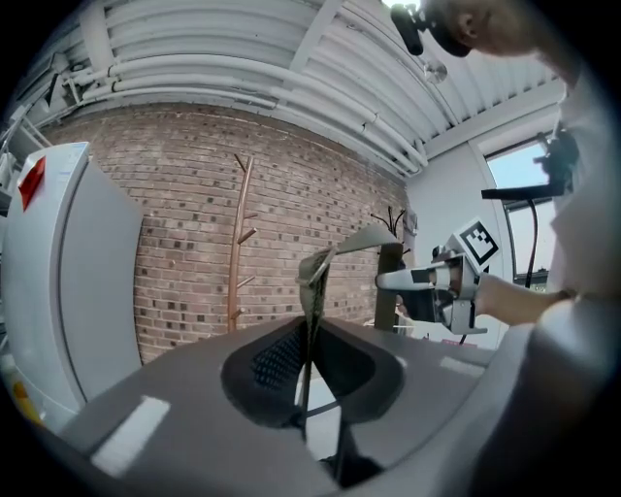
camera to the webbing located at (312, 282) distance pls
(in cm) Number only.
9.7
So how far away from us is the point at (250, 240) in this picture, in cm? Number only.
86.5
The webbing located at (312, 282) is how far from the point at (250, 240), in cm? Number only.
85.2
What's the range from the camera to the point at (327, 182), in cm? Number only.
119.8
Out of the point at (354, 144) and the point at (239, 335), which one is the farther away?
point at (354, 144)
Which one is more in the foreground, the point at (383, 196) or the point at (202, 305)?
point at (202, 305)
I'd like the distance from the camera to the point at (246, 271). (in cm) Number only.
83.1
